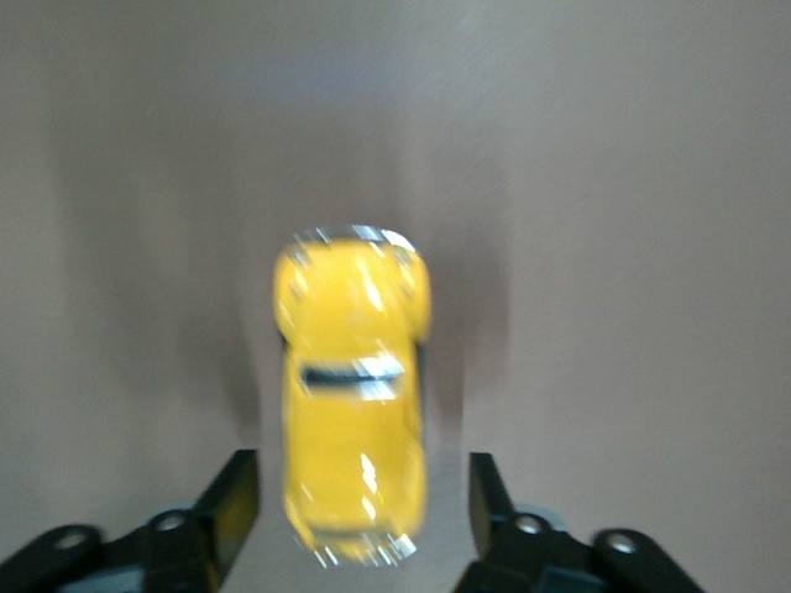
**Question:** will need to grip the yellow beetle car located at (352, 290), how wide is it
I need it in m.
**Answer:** 0.039

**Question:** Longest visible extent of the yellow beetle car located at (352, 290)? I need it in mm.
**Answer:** 100

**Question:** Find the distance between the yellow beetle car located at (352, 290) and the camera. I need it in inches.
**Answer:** 5.1

